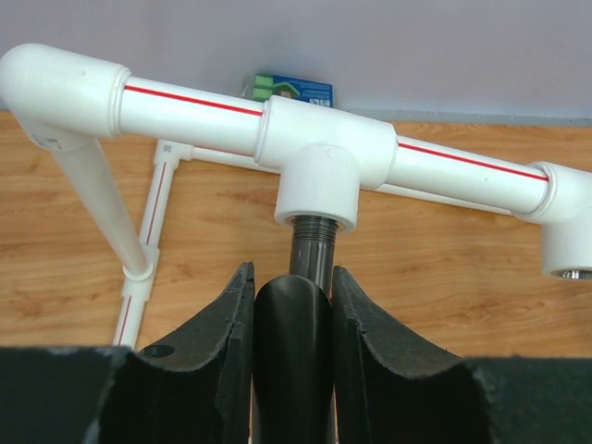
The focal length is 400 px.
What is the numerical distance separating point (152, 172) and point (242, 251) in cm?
17.2

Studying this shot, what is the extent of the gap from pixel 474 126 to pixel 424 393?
0.779 meters

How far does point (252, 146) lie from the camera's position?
18.1 cm

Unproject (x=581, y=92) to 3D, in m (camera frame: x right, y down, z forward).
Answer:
(0.500, -0.228, 0.687)

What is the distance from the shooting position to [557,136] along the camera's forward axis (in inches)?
30.19

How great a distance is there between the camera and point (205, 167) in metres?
0.592

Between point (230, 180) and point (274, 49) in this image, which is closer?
point (274, 49)

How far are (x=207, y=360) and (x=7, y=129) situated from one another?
0.637 m

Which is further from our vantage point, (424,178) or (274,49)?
(274,49)

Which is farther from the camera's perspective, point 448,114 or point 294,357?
point 448,114

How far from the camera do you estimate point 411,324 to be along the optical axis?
22.67 inches

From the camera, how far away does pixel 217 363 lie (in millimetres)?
65

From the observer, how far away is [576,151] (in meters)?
0.765

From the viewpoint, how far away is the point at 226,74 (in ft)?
1.910

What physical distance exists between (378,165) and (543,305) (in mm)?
600

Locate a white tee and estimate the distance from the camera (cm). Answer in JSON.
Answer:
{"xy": [322, 180], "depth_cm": 17.2}

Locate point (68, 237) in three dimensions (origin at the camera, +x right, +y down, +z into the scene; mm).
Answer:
(-295, 20, 520)

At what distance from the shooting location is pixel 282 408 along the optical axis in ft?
0.377
